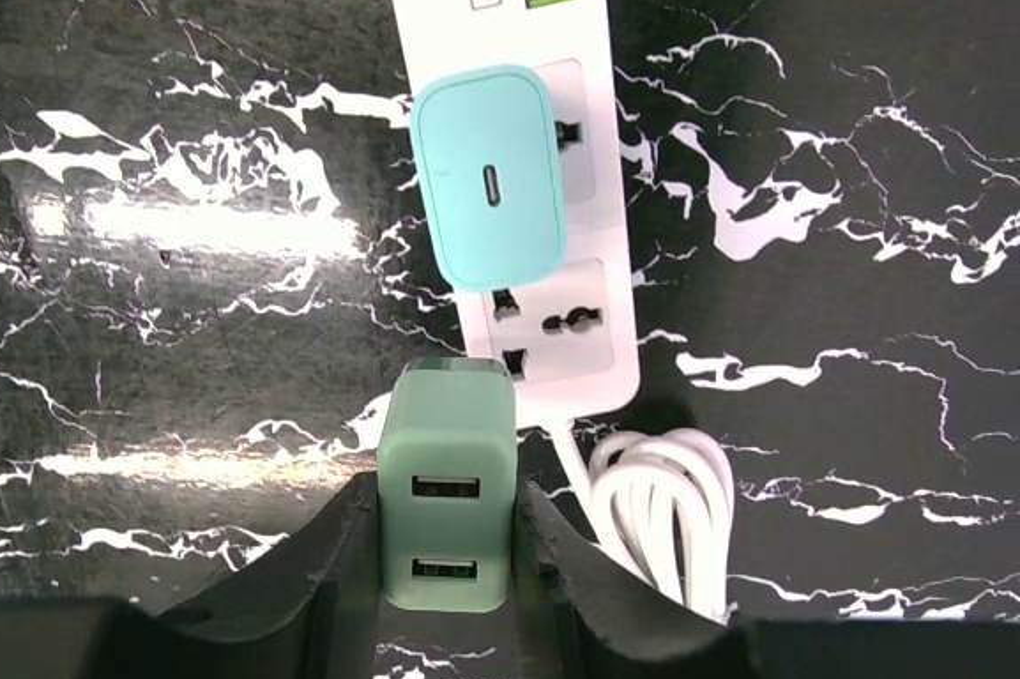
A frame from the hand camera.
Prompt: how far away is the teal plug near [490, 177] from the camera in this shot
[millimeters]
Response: Roughly 136 mm

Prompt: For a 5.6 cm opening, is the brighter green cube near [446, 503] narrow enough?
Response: Yep

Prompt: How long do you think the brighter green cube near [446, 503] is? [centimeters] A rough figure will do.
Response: Roughly 6 cm

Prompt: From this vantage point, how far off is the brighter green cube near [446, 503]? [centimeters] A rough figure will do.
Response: Roughly 13 cm

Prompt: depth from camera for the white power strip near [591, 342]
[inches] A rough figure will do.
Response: Roughly 8 in

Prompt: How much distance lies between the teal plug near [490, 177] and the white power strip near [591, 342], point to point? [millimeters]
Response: Roughly 74 mm

